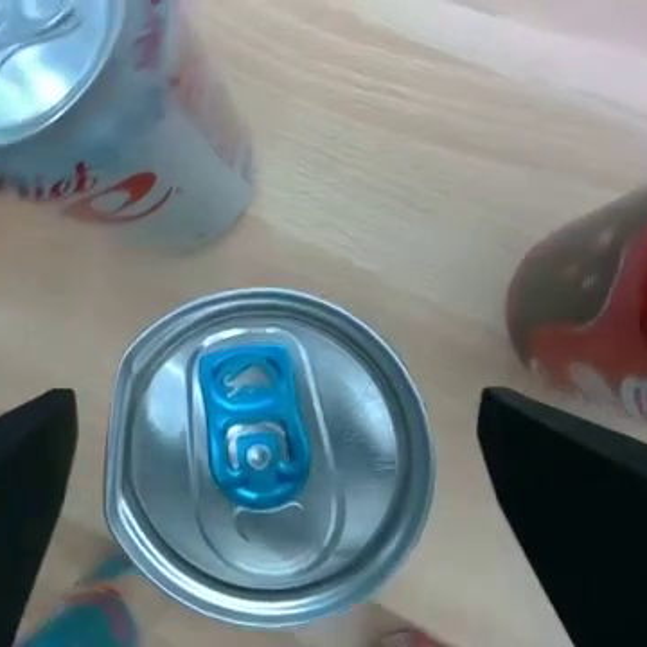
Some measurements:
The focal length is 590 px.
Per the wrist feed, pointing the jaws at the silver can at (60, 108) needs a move up.
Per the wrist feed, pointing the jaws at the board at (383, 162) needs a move up.
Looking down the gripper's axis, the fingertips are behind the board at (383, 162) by 12.8 centimeters.
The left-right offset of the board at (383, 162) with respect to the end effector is 4.3 centimeters to the right.
